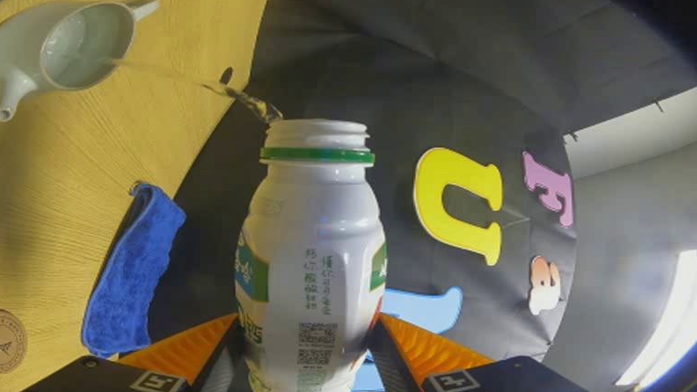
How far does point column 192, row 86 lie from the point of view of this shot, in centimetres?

32.2 centimetres

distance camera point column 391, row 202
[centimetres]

57.4 centimetres

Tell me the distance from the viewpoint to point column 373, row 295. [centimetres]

10.3 centimetres

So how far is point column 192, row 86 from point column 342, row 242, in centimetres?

35.8 centimetres

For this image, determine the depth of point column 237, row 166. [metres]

0.482 metres

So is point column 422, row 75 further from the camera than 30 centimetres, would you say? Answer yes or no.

yes

